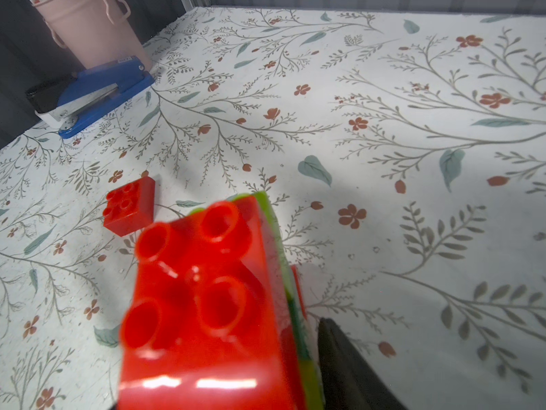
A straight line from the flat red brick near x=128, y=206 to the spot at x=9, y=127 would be 0.416 m long.
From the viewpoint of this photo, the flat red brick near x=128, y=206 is 0.176 m away.
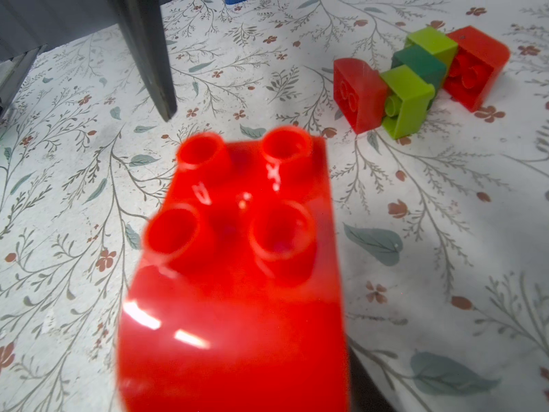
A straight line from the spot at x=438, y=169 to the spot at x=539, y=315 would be 0.082 m long.
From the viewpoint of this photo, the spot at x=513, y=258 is 0.113 m away.
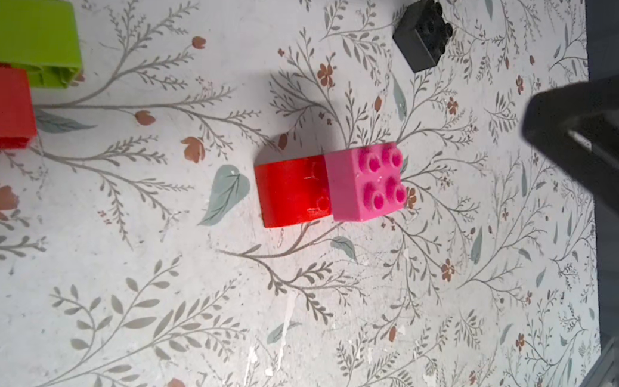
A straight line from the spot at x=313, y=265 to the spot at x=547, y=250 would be 0.351 m long.
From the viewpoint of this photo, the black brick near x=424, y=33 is 0.283 m away.
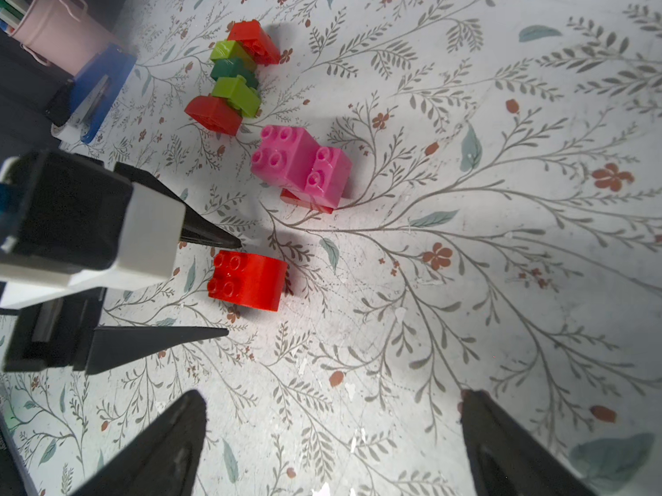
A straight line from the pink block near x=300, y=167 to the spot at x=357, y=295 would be 0.085 m long.
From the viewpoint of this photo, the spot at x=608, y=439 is 0.125 m away.
